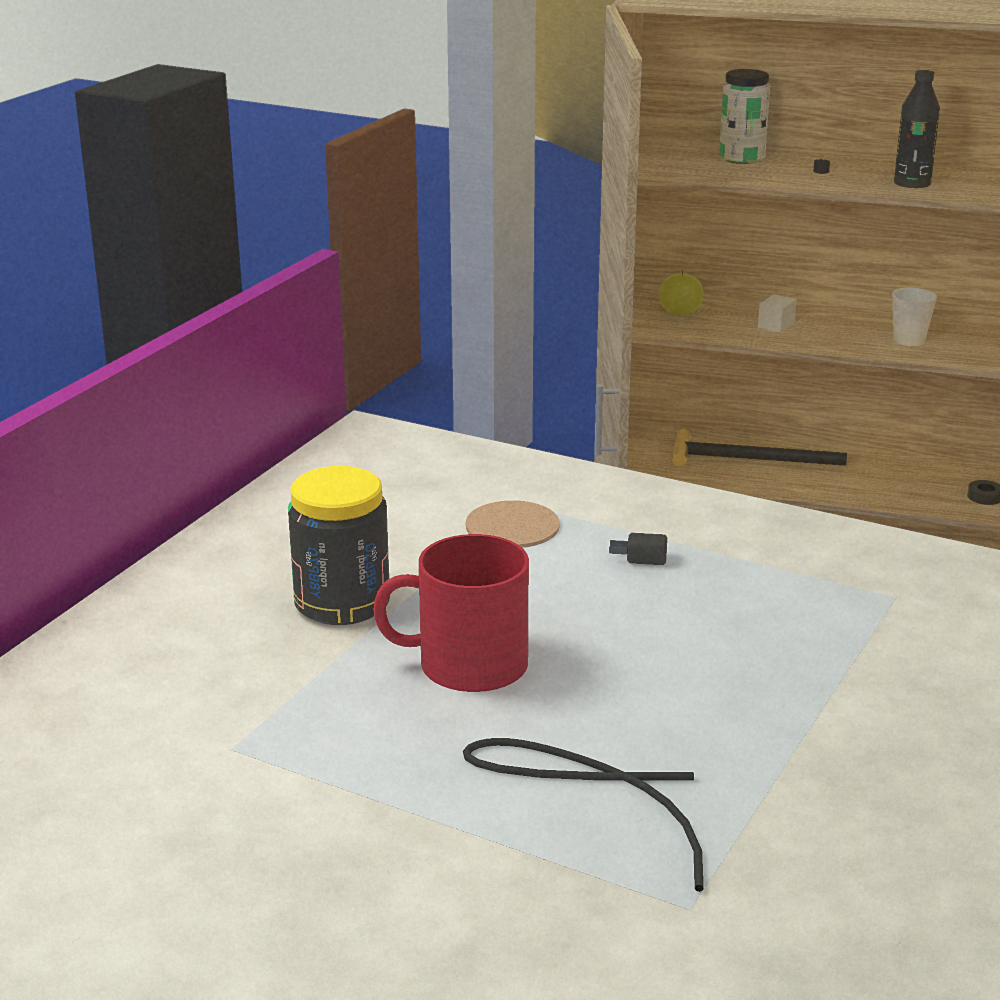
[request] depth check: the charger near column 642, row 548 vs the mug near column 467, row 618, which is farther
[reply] The charger
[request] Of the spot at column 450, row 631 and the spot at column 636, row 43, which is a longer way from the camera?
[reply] The spot at column 636, row 43
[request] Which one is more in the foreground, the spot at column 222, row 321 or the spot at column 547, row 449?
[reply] The spot at column 222, row 321
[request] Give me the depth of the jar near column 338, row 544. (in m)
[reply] 1.38 meters
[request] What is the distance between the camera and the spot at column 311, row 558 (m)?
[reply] 1.39 meters
